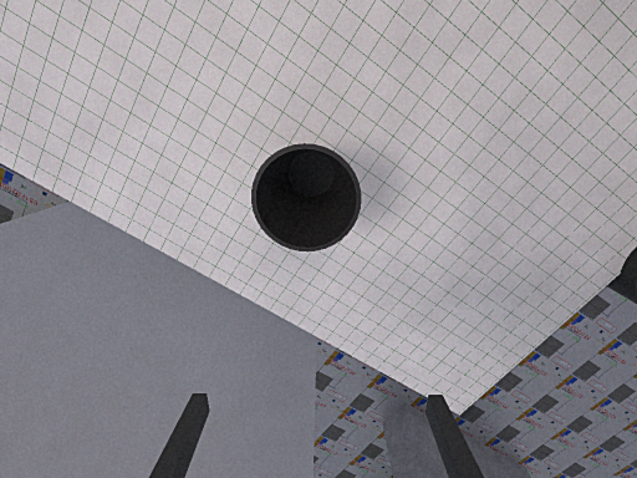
When you look at this picture and think about how far things are from the camera, which would you say is nearer, the cup seen at <306, 197> or pixel <390, 412>? -> The closer one is the cup seen at <306, 197>.
From the camera, how far is pixel <441, 197>? -> Roughly 0.294 m from the viewpoint.
farther from camera: pixel <381, 54> or pixel <276, 347>? -> Probably pixel <276, 347>.
Measure the straight-line distance from the cup seen at <306, 197> to pixel <276, 347>. -> Around 0.668 m.
Find out if pixel <472, 103> is farther than 0.1 m from the camera
True or false? -> True.
How far back from the lens is pixel <243, 183>? -> It's roughly 0.291 m from the lens.
Quick check: how far is pixel <390, 412> from pixel <441, 197>? -> I'd say 1.707 m.
